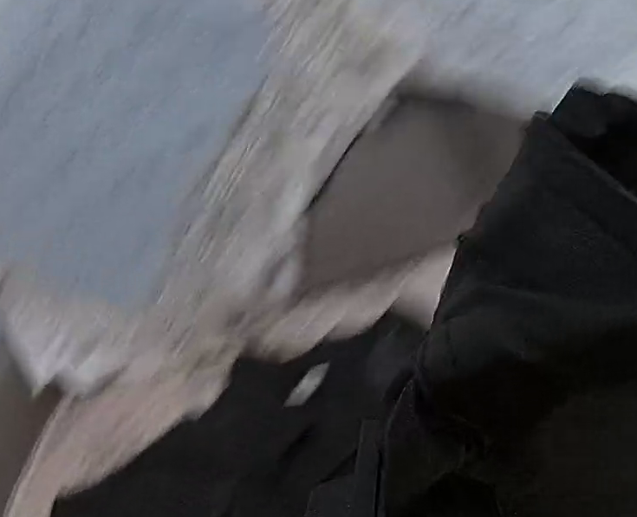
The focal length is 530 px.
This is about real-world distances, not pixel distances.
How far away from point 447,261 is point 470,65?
6.69 inches

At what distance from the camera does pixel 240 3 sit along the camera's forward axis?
40.5 cm

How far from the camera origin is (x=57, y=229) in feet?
1.995

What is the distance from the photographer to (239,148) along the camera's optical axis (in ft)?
1.496

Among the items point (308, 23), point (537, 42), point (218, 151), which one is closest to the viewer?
point (537, 42)

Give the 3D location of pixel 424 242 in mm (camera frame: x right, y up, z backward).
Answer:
(99, 15, -492)

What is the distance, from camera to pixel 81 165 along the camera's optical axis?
1.781ft

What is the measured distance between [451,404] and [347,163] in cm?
36.9

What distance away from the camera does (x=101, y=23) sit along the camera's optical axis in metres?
0.461

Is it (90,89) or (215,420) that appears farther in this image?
(90,89)

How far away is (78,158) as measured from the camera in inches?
21.32

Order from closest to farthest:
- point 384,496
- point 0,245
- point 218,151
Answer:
1. point 384,496
2. point 218,151
3. point 0,245

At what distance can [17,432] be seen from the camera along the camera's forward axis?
2.373 ft

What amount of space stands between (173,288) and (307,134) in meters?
0.225

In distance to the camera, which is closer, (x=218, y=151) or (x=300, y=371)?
(x=300, y=371)

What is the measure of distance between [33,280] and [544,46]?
26.98 inches

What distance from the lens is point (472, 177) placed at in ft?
1.502

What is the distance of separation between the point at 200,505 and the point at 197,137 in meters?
0.308

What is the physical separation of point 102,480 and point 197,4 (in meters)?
0.443

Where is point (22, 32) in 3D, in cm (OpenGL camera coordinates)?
(-35.2, 26.4, -51.0)

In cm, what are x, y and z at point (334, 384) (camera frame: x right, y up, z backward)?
(1.0, -8.8, -36.6)

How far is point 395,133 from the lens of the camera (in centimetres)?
44.3
